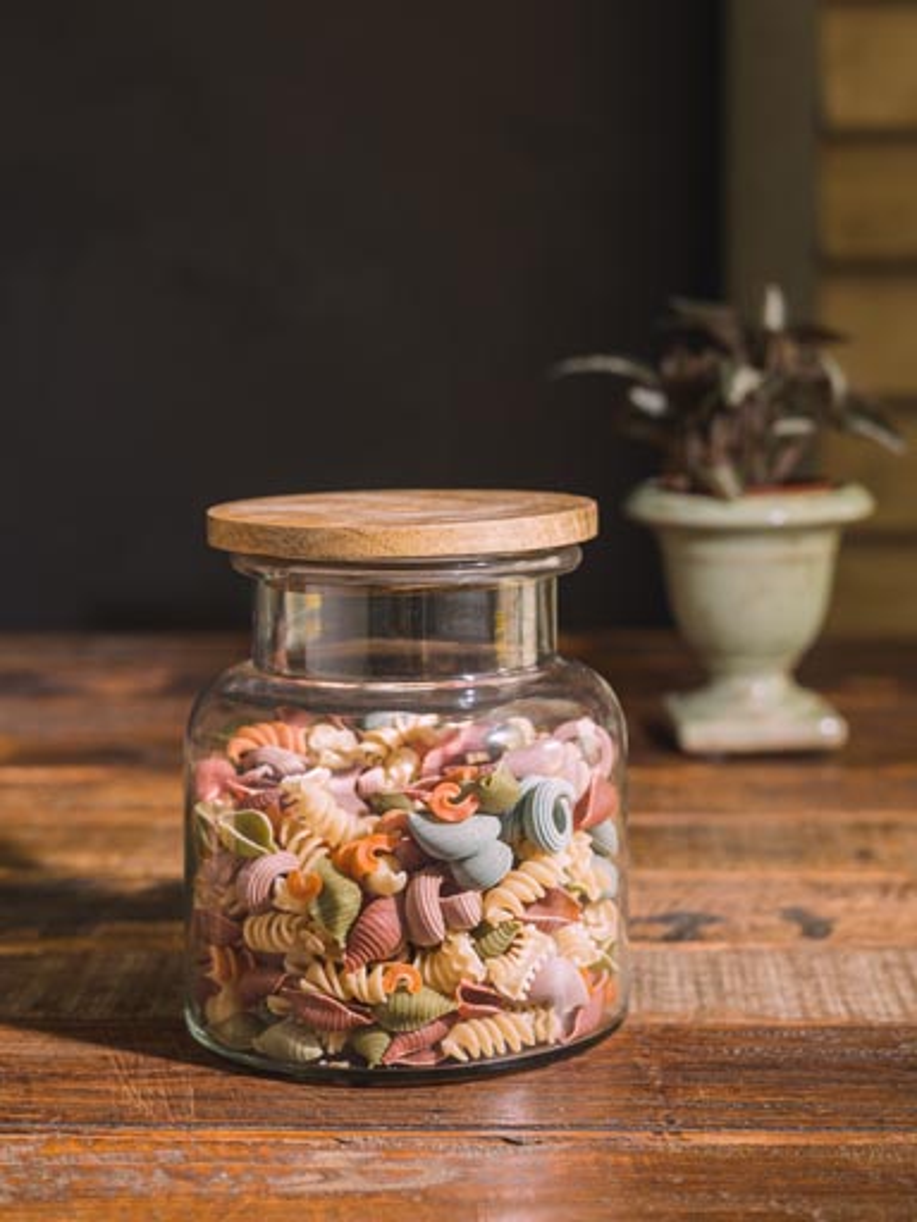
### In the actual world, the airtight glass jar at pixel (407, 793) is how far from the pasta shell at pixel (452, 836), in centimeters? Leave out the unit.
2.1

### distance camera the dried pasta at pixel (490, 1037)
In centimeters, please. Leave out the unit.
89.9

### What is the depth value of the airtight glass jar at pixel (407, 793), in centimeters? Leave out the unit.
88.9

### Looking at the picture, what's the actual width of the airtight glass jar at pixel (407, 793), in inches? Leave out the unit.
5.1

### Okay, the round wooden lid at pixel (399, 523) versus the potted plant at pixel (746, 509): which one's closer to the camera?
round wooden lid

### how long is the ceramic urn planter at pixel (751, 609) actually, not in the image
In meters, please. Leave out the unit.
0.126

